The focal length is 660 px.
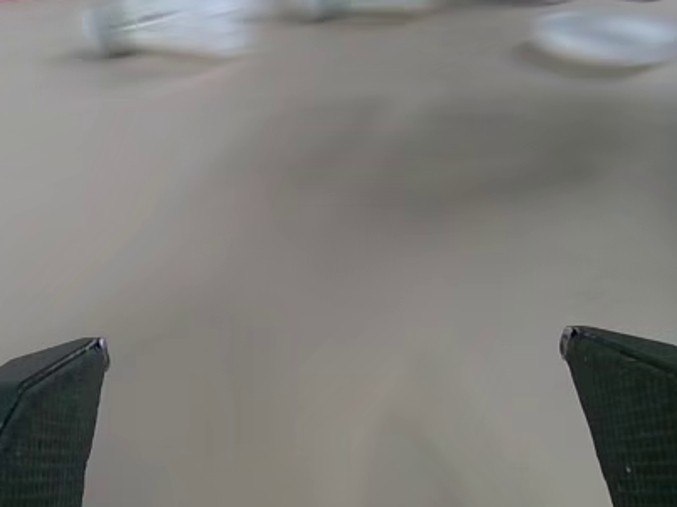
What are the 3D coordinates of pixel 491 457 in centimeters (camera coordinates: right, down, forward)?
(3.1, 4.1, 13.1)

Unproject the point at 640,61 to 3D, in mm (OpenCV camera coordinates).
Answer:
(156, -99, 357)

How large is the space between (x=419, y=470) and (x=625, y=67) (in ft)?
0.949

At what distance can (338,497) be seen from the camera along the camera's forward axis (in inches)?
4.89

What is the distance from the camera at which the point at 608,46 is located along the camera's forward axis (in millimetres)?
373

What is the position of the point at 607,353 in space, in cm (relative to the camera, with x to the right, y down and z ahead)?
(3.8, 1.4, 9.4)

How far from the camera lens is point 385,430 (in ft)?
0.454

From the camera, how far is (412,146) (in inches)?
10.38

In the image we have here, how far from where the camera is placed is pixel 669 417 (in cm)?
7.7

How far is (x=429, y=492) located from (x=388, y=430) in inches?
0.68

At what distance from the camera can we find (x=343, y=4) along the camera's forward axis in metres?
0.416

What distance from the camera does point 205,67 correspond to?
349 millimetres

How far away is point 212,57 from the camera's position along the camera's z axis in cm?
36.3

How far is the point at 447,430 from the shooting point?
138 millimetres
